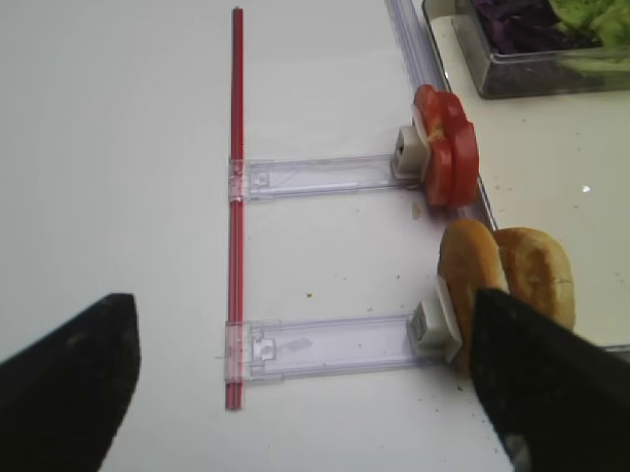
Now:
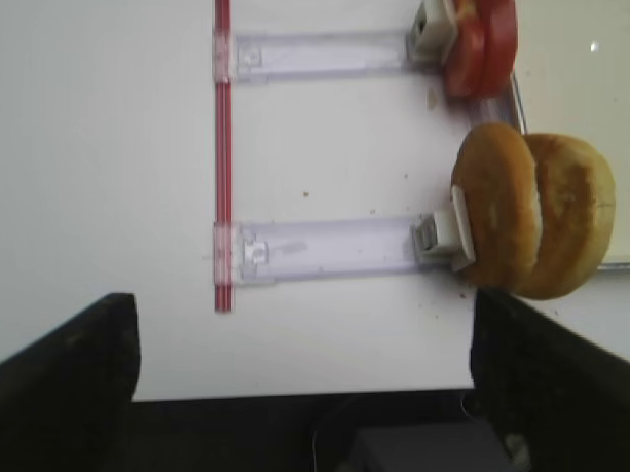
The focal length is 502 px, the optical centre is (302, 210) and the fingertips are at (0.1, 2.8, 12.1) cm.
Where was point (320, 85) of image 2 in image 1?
[319, 201]
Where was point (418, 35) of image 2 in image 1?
[399, 157]
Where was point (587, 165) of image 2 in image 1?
[544, 248]
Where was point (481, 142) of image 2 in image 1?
[454, 235]
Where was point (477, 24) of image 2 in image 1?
[444, 144]
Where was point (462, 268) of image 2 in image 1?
[454, 356]
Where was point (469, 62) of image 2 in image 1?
[440, 174]
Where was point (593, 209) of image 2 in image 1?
[554, 285]
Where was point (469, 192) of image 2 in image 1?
[450, 282]
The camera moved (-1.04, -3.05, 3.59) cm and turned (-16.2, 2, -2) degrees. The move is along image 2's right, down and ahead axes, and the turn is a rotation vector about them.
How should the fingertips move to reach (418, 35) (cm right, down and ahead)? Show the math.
Same point in image 1: (399, 157)
Lens distortion: small
With the camera's turn undone = (399, 157) rotated by (16.2, -2, 2) degrees = (392, 9)
Disparity in x = 392 − 418 = -26 px
Pixels from centre = 392 − 302 = 90 px
Depth = (focal length × move right − pixels from centre × move ahead) ÷ disparity = (502 × (-1.04) − 90 × 3.59) ÷ (-26) = (-522.08 − 323.1) ÷ (-26) = -845.18 ÷ (-26) = 32.5 cm
Right of the camera = (x − centre x) × depth ÷ focal length = (418 − 302) × 32.5 ÷ 502 = 7.5 cm
Down from the camera = (y − centre y) × depth ÷ focal length = (35 − 210) × 32.5 ÷ 502 = -11.3 cm
From the fingertips = (right, down, depth) − fingertips = (7.5, -11.3, 32.5) − (0.1, 2.8, 12.1) = (7.4, -14.1, 20.4) cm
Is that point where the fingertips would close? no
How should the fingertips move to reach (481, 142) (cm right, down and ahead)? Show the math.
Same point in image 1: (454, 235)
Lens distortion: small
With the camera's turn undone = (454, 235) rotated by (16.2, -2, 2) degrees = (440, 97)
Disparity in y = 97 − 142 = -45 px
Pixels from centre = 97 − 210 = -113 px
Depth = (focal length × move down − pixels from centre × move ahead) ÷ disparity = (502 × (-3.05) − (-113) × 3.59) ÷ (-45) = (-1531.1 − (-405.67)) ÷ (-45) = -1125.43 ÷ (-45) = 25.0 cm
Right of the camera = (x − centre x) × depth ÷ focal length = (481 − 302) × 25.0 ÷ 502 = 8.9 cm
Down from the camera = (y − centre y) × depth ÷ focal length = (142 − 210) × 25.0 ÷ 502 = -3.4 cm
From the fingertips = (right, down, depth) − fingertips = (8.9, -3.4, 25.0) − (0.1, 2.8, 12.1) = (8.8, -6.2, 12.9) cm
Is that point where the fingertips would close? no
